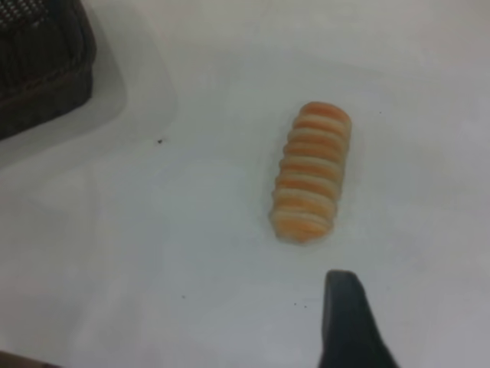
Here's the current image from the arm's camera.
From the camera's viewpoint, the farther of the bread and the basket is the basket.
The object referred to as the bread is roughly 143 millimetres long.
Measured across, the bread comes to 62 millimetres.
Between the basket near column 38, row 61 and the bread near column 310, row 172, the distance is 353 millimetres.
